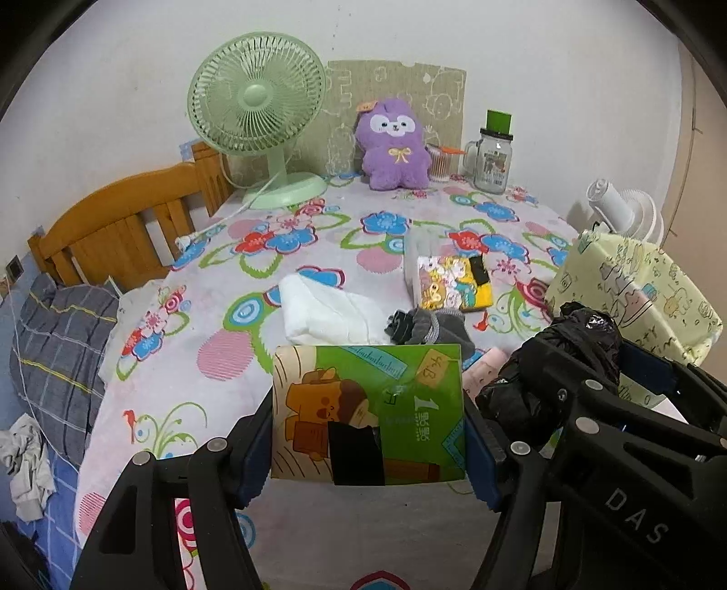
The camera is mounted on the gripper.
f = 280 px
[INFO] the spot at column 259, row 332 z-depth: 245 mm
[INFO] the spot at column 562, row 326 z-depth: 110 mm
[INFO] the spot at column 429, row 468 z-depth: 85 mm
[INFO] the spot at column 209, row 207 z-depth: 557 mm
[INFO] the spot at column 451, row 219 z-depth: 408 mm
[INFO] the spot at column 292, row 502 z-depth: 143 mm
